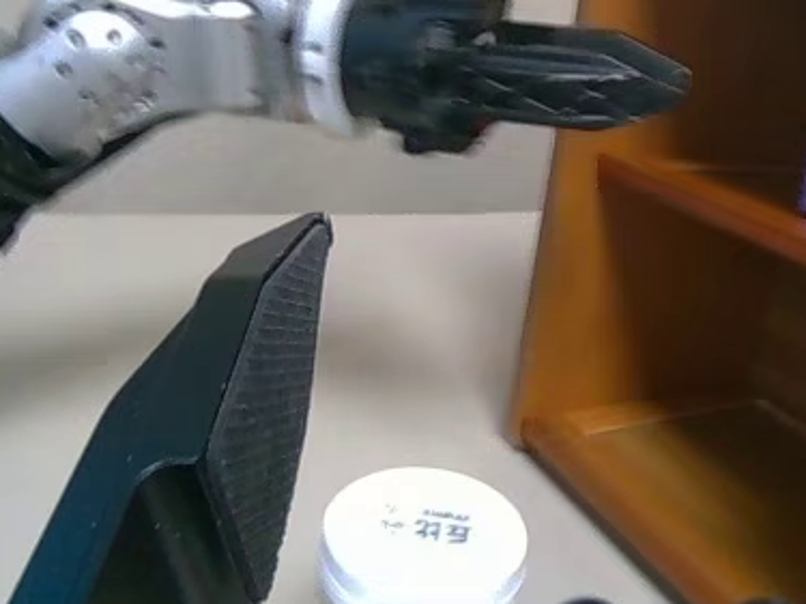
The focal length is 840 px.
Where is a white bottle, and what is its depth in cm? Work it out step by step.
Pixel: (418, 538)
Edges: (318, 585), (513, 595)
Apparent size = sqrt((513 - 318)**2 + (595 - 585)**2) = 195 px
True size ~ 5.1 cm
Distance from the camera = focal length * true size / apparent size = 840 * 5.1 / 195 = 22.0 cm
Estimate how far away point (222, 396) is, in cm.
7.3
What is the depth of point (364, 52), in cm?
28.9
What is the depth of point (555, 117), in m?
0.275
